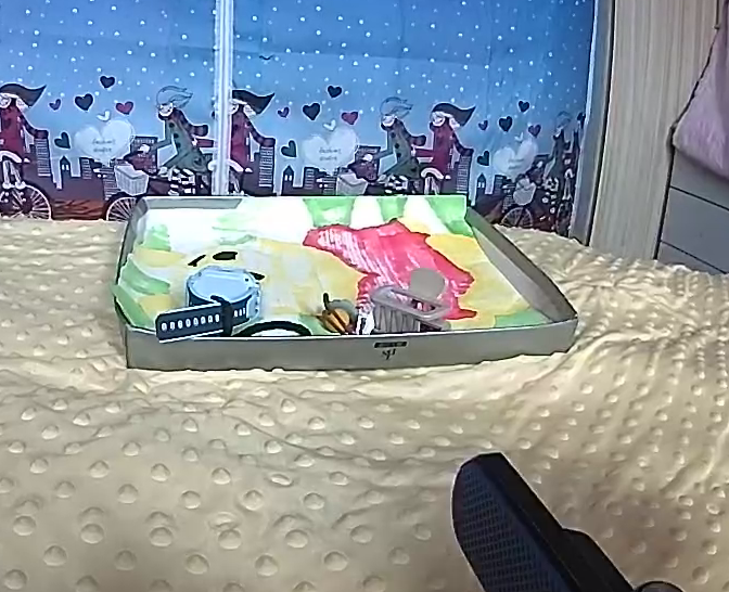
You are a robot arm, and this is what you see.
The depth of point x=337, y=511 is 31.8 cm.
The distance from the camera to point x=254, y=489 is 32.2 cm.
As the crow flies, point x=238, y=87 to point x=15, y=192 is 41.8 cm.
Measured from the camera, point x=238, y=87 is 104.7 cm away.
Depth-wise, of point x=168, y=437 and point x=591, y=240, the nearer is point x=168, y=437.
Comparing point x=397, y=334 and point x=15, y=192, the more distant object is point x=15, y=192.
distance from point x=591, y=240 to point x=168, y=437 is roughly 131.0 cm
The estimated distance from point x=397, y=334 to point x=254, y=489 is 19.5 cm.
